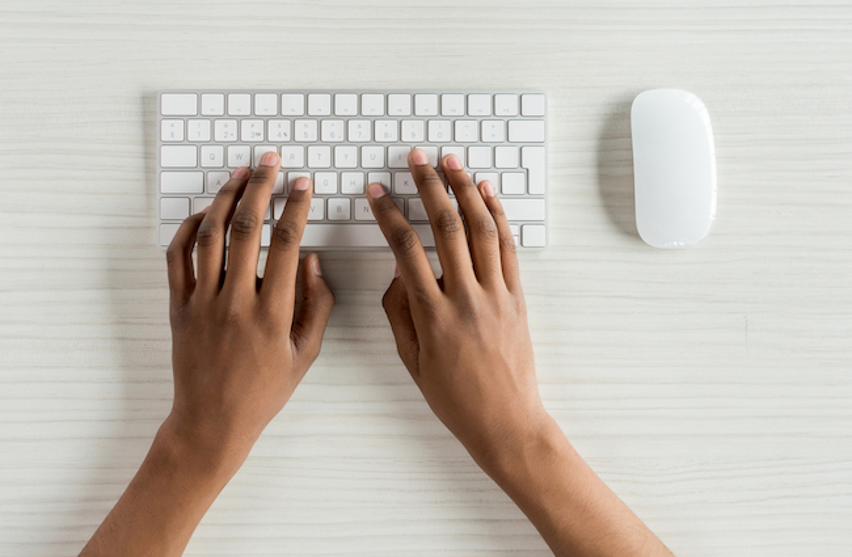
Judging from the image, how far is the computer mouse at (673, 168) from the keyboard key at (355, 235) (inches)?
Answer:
9.0 inches.
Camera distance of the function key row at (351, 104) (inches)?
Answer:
21.2 inches.
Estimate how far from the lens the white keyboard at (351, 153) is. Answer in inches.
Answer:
21.1 inches.
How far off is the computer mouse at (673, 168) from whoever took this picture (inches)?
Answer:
20.8 inches.
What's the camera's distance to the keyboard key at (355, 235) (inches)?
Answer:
21.1 inches.
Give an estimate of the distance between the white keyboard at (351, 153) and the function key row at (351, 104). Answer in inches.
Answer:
1.4 inches.
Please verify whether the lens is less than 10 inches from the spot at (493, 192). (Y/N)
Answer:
N.
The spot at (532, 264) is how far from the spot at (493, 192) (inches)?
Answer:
2.4 inches.
